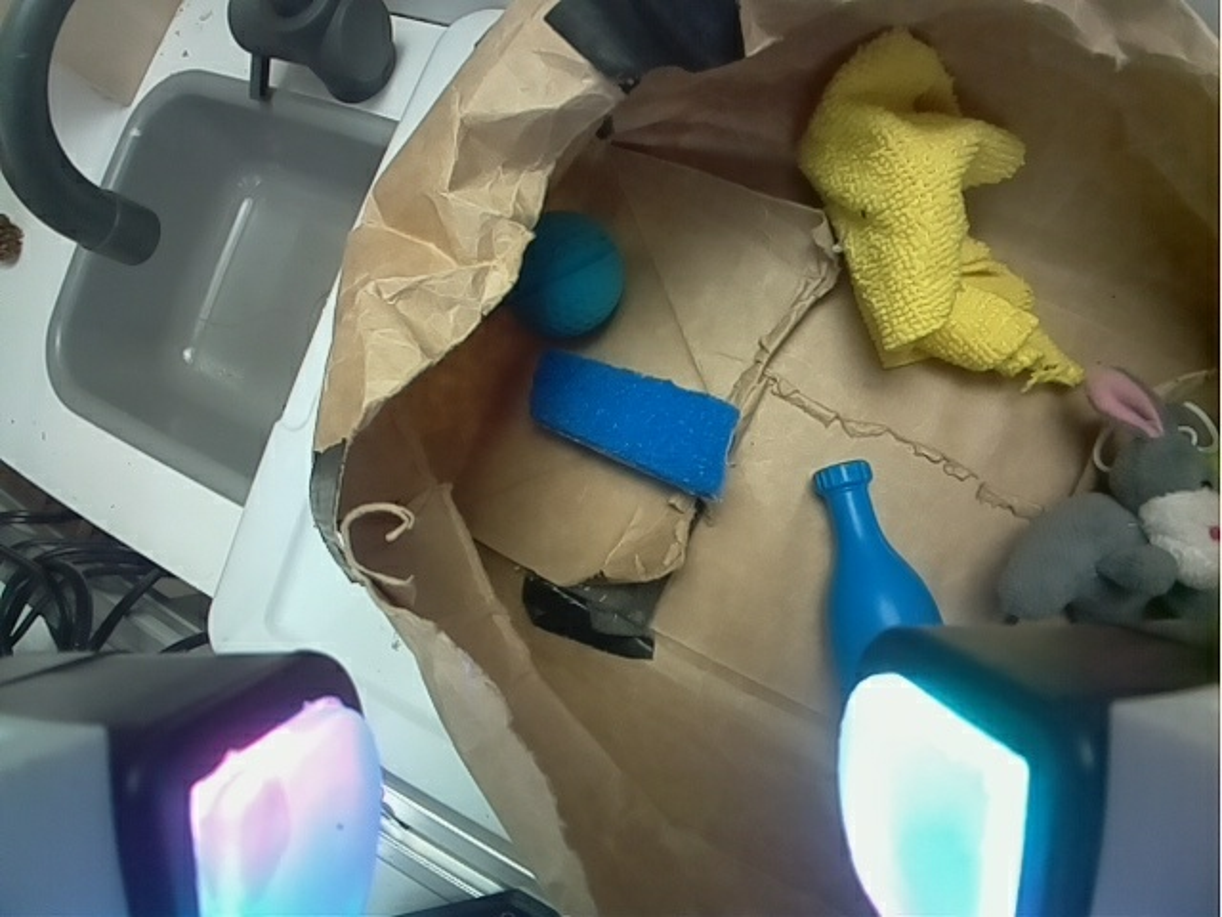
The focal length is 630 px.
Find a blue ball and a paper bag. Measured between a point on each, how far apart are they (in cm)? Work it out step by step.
Blue ball: pixel (566, 295), depth ≈ 19.5 cm
Paper bag: pixel (732, 247), depth ≈ 20.8 cm
Difference across the image ≈ 5.8 cm
Depth difference = 20.8 − 19.5 = 1.3 cm
Total distance = √(difference across the image² + depth difference²) = √(5.8² + 1.3²) = 5.9 cm
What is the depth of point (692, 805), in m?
0.201
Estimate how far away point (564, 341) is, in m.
0.218
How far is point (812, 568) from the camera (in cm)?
19.9
